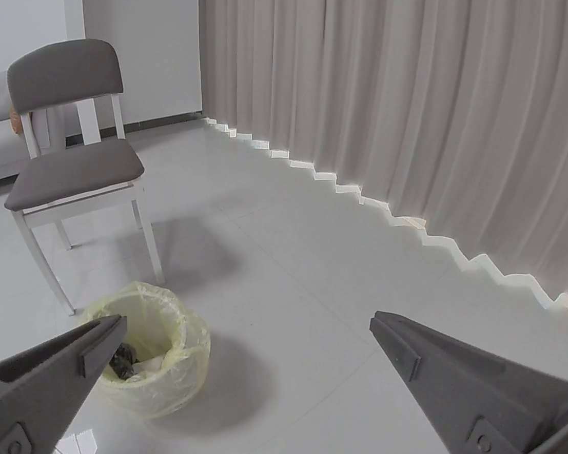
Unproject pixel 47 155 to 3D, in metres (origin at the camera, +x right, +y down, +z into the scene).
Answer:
(-0.785, -0.219, 0.655)

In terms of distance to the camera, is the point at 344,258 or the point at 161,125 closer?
the point at 344,258

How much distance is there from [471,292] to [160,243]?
1.254 m

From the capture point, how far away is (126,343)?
0.530 metres

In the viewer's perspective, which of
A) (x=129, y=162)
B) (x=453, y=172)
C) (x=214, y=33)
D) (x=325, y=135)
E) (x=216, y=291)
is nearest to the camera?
(x=129, y=162)

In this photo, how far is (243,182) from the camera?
153.2cm

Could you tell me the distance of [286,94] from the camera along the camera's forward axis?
1619 mm

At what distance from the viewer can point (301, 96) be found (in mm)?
1487

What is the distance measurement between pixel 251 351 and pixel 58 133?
1.646 meters

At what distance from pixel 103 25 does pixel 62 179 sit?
2021 mm

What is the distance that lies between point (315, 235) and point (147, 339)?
30.75 inches

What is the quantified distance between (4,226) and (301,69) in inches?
74.72

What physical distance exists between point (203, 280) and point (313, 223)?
570mm

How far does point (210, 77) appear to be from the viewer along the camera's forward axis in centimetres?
218.3

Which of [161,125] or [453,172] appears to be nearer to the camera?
[453,172]

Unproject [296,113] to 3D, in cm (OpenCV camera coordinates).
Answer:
(8.8, -69.8, 155.8)

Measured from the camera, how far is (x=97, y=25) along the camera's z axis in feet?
4.767

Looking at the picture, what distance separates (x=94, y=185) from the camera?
542 mm

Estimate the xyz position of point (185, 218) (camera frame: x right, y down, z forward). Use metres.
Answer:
(-0.456, -0.033, 1.189)

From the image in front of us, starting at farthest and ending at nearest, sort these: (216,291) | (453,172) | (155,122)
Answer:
(155,122)
(453,172)
(216,291)

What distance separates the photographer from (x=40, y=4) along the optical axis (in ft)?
3.277

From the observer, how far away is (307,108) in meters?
1.528
